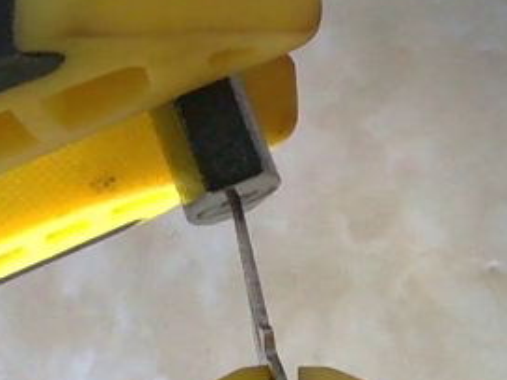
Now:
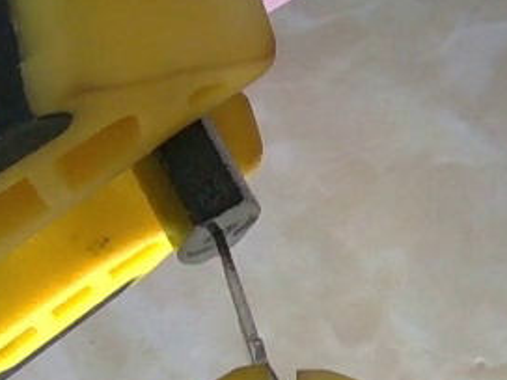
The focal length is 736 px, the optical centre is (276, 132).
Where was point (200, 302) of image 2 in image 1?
hidden
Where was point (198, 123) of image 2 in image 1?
moved
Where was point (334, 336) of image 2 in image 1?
[348, 229]
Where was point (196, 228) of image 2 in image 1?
moved
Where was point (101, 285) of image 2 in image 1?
moved
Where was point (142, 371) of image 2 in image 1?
[166, 255]
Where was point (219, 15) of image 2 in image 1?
moved
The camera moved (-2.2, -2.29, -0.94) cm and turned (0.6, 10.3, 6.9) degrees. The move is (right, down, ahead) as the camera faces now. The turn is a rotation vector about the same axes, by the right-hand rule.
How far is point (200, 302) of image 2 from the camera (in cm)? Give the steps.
In image 1: hidden, so can't triangulate
Depth ≈ 17.8 cm
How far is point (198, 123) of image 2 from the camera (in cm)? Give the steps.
In image 1: it moved, so can't triangulate
Depth ≈ 9.5 cm
